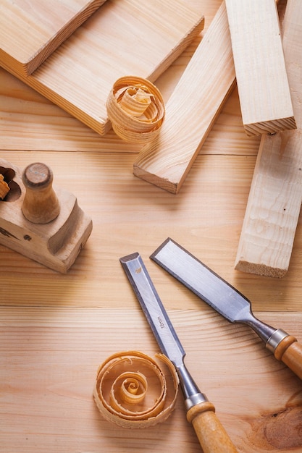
(1) What's the distance from my viewpoint to the wooden plank at (x=191, y=109)? Tell me briefly.
Solution: Estimated at 83.5 cm.
(2) Can you measure the spiral wood shaving at (x=135, y=389) to the chisel steel blade at (x=153, y=309)? Tell me briefly.
Solution: My estimate is 7.5 cm.
(3) Estimate the real-world distance between the wooden chisel handle at (x=209, y=429) and the wooden plank at (x=191, y=109). Tell me briefly.
Solution: I'd say 31.0 cm.
(4) Test: the spiral wood shaving at (x=135, y=389) width greater than 5 cm?
Solution: yep
(5) Test: the wooden plank at (x=191, y=109) width greater than 7 cm?
Solution: nope
(6) In the real world, how wide is the chisel steel blade at (x=153, y=309)? Tell me briefly.
Solution: That'd be about 1.8 cm.
(7) Find the distance between the wooden chisel handle at (x=209, y=429) and the camera. Tell me briefly.
Solution: Roughly 70.8 cm from the viewpoint.
